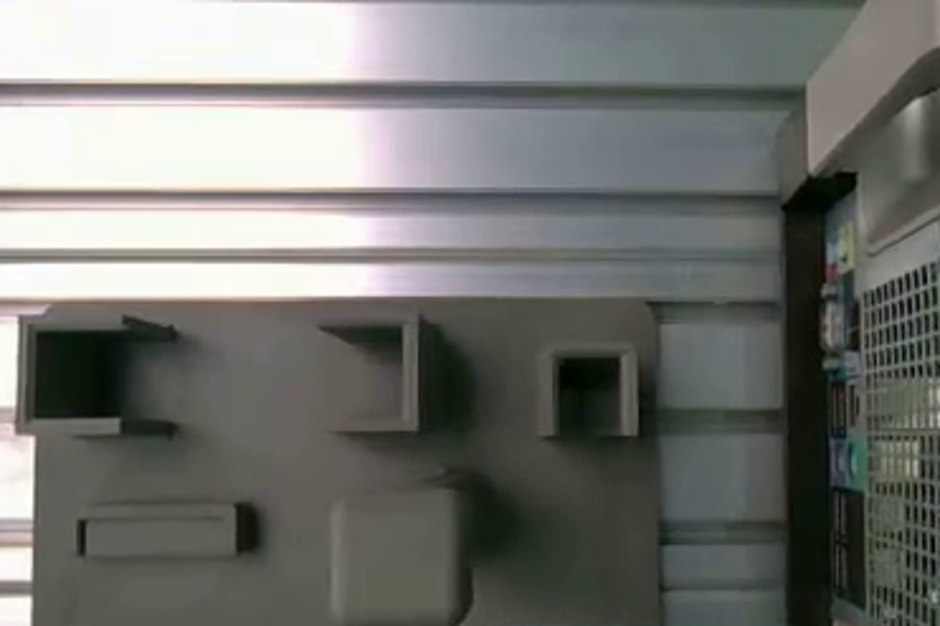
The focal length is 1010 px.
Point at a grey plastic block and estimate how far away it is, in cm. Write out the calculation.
Pixel: (117, 530)
Endpoints: (77, 532), (249, 532)
Size in pixels = 249 - 77 = 172 px
Actual size: about 5.8 cm
Depth = focal length * actual size / size in pixels = 1010 * 5.8 / 172 = 34.1 cm
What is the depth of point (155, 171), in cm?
36.2
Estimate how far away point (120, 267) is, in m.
0.361
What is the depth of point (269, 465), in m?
0.352
